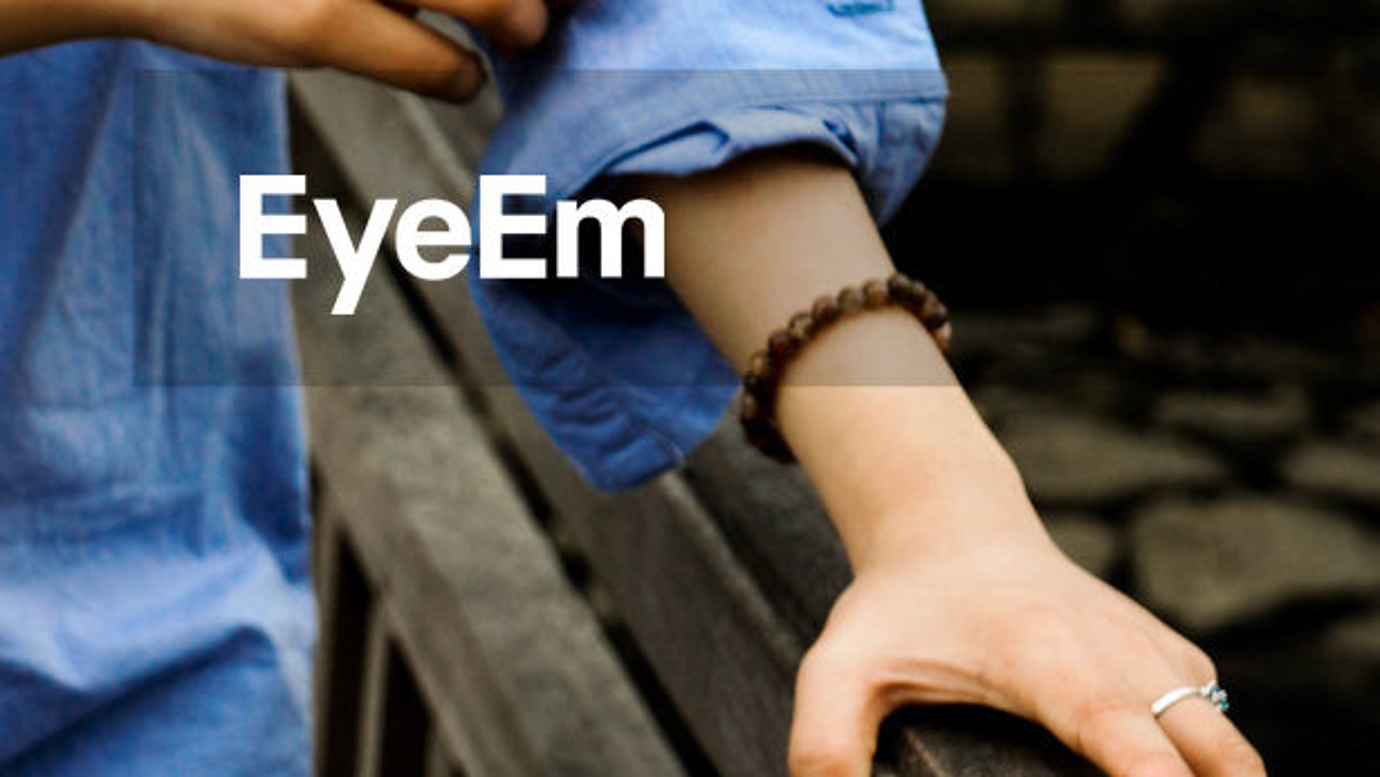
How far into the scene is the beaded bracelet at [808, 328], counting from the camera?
1.31 metres.

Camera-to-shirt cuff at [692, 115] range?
1.31 metres.

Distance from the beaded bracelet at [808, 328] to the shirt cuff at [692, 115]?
0.07 metres.

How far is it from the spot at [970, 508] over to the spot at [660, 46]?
0.16 metres.

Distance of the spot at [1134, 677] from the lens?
1.21 metres.

